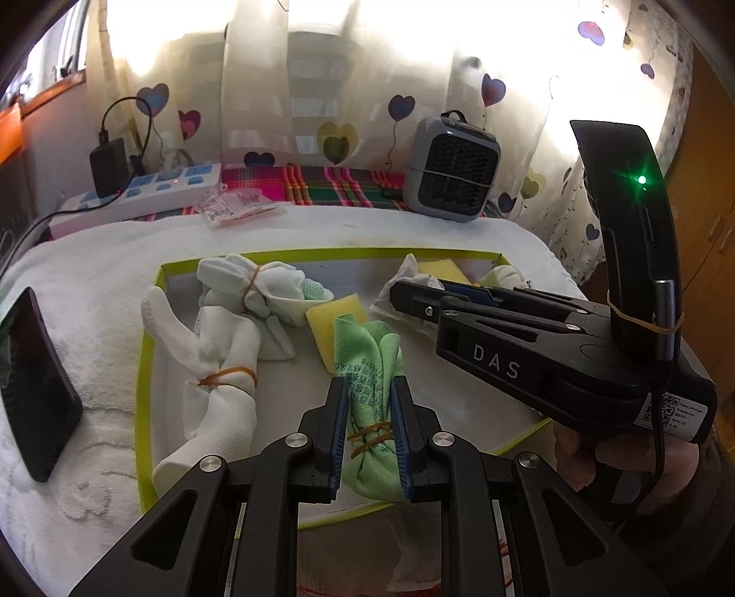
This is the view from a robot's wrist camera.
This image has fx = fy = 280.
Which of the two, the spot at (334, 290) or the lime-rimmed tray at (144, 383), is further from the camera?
The spot at (334, 290), I'd say.
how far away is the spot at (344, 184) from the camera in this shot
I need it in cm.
Roughly 37.0 centimetres from the viewpoint.
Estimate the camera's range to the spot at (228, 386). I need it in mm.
Depth: 106 millimetres.
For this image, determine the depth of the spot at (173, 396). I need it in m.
I'd say 0.123 metres.
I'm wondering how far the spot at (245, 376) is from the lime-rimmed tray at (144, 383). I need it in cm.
Somewhere around 5.2 centimetres.
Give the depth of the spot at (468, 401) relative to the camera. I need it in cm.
I'd estimate 16.7 centimetres.
